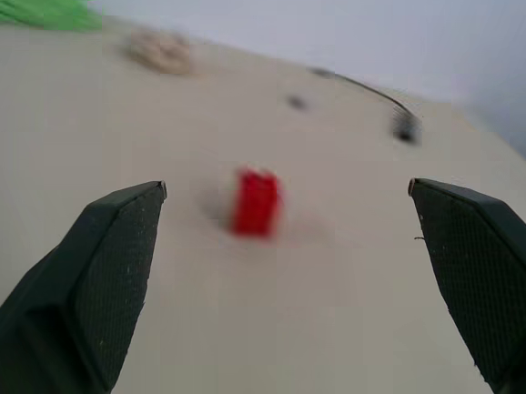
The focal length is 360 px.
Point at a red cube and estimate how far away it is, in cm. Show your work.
Position in the image: (256, 201)
Edge pixels: (234, 200), (280, 207)
Span in pixels = sqrt((280 - 234)^2 + (207 - 200)^2) = 47 px
Real span ≈ 3.3 cm
Depth = focal length * real span / span in pixels = 360 * 3.3 / 47 = 25.3 cm
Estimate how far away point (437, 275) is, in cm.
8.9
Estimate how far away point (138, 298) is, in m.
0.08
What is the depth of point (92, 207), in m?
0.07
